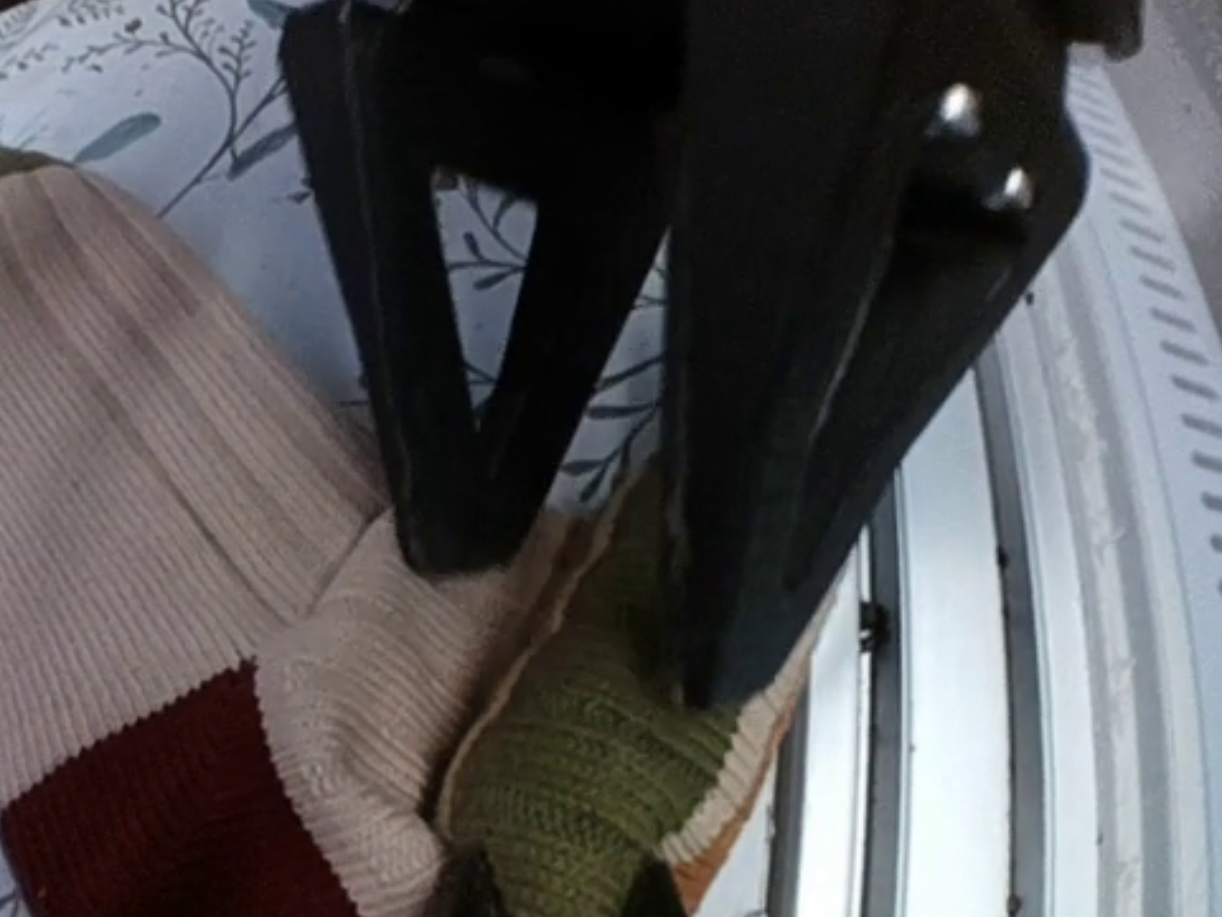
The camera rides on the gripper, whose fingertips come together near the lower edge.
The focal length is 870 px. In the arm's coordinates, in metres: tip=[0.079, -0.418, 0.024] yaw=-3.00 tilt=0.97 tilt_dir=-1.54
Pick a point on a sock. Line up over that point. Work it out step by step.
Sock: pixel (118, 516)
Spot straight below the gripper: (566, 898)
Gap right in the image ~ -0.067 m
Gap up in the image ~ 0.050 m
Image right, in the arm's axes = (cos(yaw), sin(yaw)) = (cos(-3.00), sin(-3.00)) = (-0.990, -0.141)
Image up, in the arm's axes = (-sin(yaw), cos(yaw)) = (0.141, -0.990)
Move = gap right * image right + gap up * image up = -0.067 * (-0.990, -0.141) + 0.050 * (0.141, -0.990) = (0.073, -0.040) m
Target = tip + move = (0.079, -0.418) + (0.073, -0.040) = (0.152, -0.458) m
Length of the move = sqrt(0.073**2 + (-0.040)**2) = 0.083 m
Lined up to begin with (within 0.02 m)? 0.083 >= 0.02, so no
